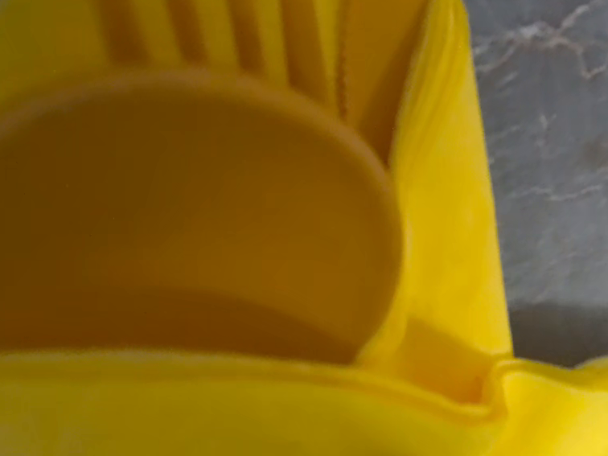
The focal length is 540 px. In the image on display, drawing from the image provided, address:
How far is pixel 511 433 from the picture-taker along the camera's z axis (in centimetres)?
8.4

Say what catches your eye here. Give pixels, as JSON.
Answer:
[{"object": "spoon", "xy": [147, 222]}]

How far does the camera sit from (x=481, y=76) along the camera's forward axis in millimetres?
76

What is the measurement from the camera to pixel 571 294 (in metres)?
0.093

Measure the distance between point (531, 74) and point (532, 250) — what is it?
2.8cm

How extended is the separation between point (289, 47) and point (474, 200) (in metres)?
0.032

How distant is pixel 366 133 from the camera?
6.8 cm

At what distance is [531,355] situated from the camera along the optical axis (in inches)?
3.70

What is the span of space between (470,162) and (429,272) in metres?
0.016

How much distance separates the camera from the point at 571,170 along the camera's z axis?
0.086 m

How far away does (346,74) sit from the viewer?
0.067 metres

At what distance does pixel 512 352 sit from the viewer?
86 mm

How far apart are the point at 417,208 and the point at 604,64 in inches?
1.66

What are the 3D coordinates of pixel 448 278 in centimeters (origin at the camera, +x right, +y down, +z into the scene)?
(2.2, 0.7, 7.7)

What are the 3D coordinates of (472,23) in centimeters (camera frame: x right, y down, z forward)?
(2.4, -2.7, 7.4)
